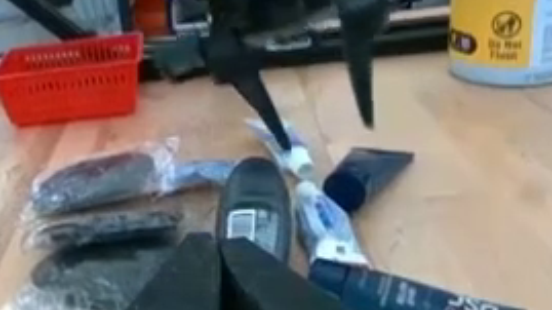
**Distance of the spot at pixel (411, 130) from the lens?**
About 582 millimeters from the camera.

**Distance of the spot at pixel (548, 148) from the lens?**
It's about 543 millimeters away.

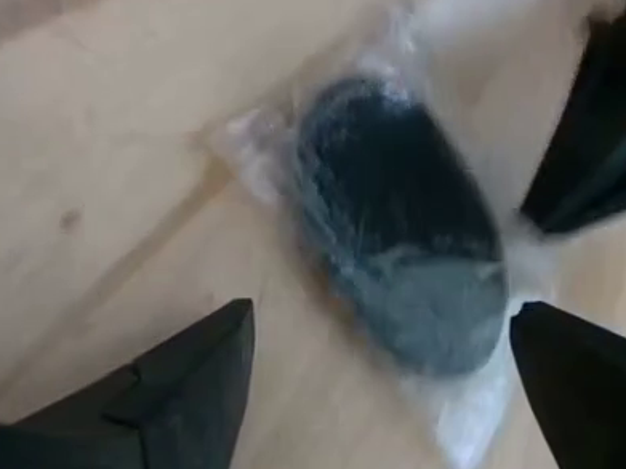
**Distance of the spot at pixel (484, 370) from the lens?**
About 173 millimeters from the camera.

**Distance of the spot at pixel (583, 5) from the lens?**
It's about 332 millimeters away.

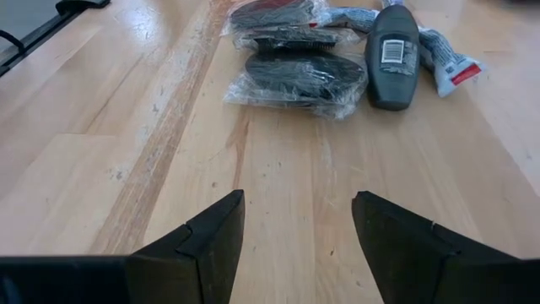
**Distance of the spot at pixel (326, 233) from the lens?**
About 156 millimeters from the camera.

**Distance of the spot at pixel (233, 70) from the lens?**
It's about 261 millimeters away.

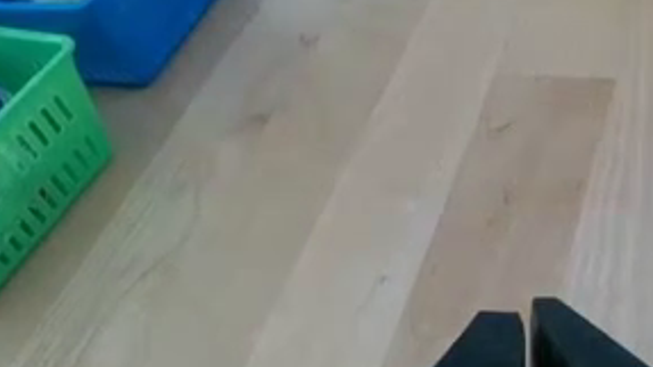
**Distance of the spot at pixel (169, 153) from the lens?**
About 339 millimeters from the camera.

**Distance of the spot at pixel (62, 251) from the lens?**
It's about 321 millimeters away.

